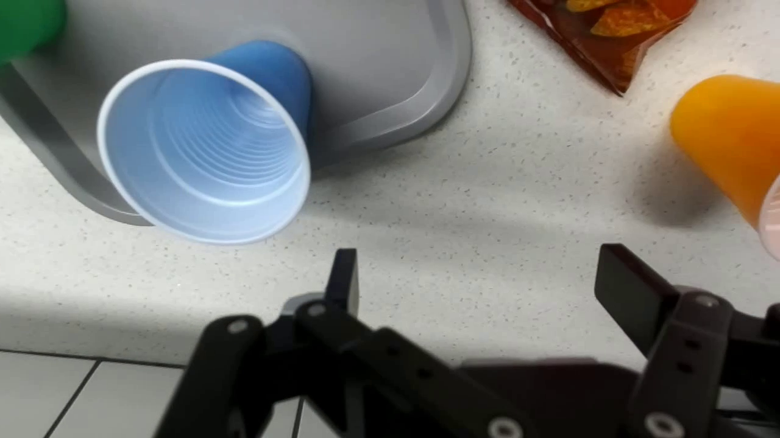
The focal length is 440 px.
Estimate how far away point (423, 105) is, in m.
0.30
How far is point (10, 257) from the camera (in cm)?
37.7
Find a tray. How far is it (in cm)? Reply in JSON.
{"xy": [382, 49], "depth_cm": 28.9}
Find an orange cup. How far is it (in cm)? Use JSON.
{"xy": [727, 111], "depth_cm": 26.8}
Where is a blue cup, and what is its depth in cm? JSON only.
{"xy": [204, 119], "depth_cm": 25.8}
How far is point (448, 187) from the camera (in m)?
0.35
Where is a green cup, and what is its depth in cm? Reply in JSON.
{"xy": [39, 19], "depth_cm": 25.2}
